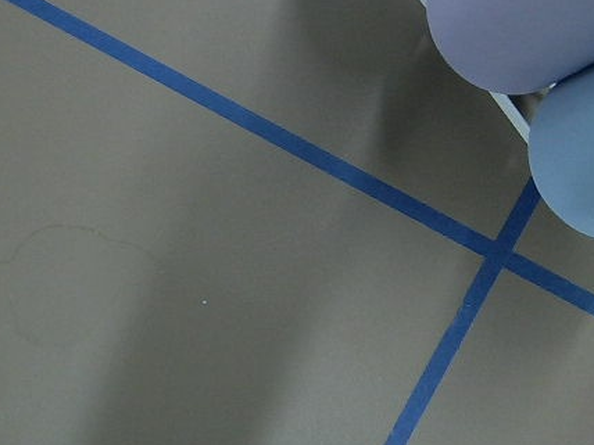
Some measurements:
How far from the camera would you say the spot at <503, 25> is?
23.9 cm
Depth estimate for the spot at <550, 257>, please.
33.6 cm
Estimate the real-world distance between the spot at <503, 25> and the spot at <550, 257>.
14.5 cm
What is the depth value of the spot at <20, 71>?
35.0 cm
